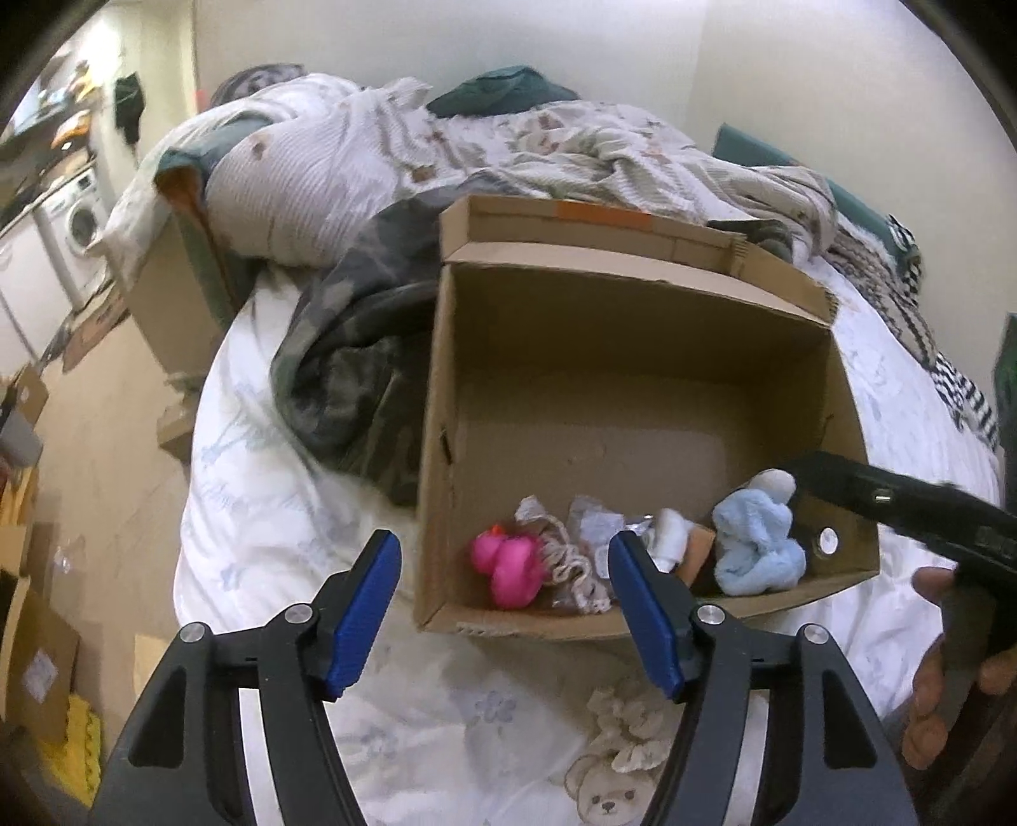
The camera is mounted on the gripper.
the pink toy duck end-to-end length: 2.0 inches
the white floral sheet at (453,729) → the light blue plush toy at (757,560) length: 8.3 inches
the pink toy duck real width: 1.3 inches
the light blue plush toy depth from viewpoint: 7.9 inches
